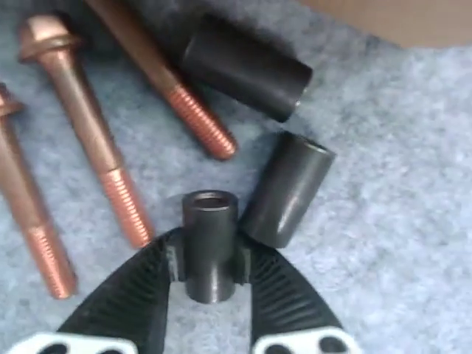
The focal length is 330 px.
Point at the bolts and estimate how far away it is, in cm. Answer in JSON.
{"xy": [77, 125], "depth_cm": 10.3}
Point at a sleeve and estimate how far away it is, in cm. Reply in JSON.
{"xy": [210, 222], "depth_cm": 10.2}
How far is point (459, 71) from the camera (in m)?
0.100
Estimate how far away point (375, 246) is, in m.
0.118
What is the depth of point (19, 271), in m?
0.124
